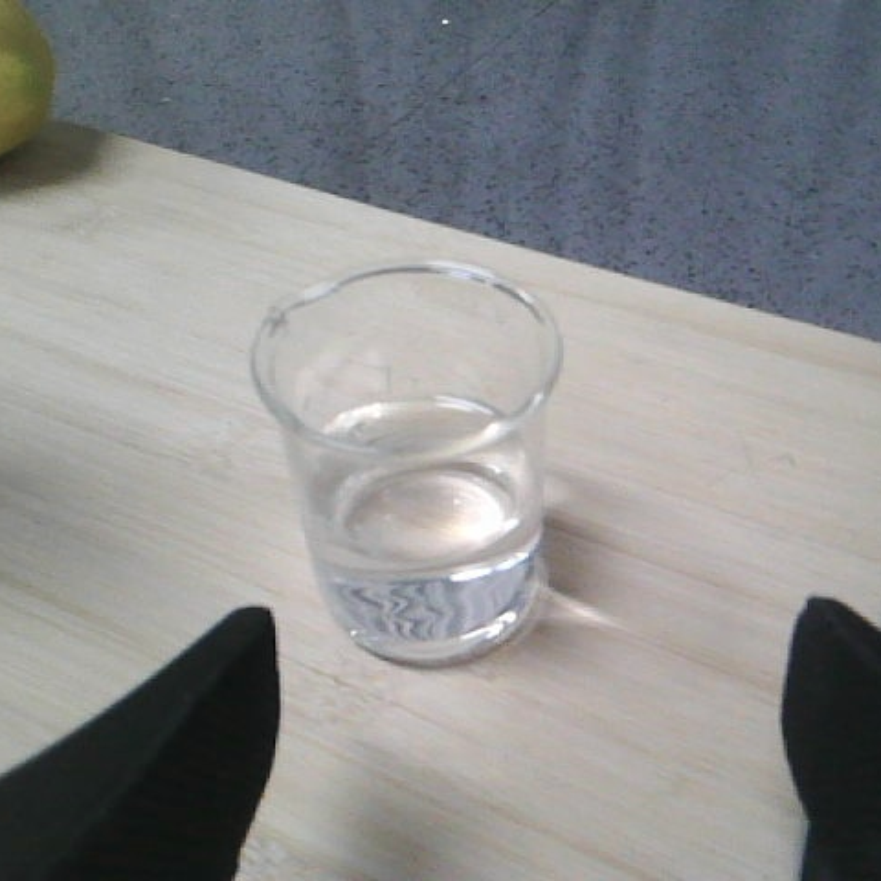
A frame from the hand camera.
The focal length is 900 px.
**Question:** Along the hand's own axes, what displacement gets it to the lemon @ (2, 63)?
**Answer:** left by 15.6cm / up by 7.6cm / forward by 18.7cm

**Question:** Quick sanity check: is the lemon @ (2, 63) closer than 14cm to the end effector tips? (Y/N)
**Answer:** N

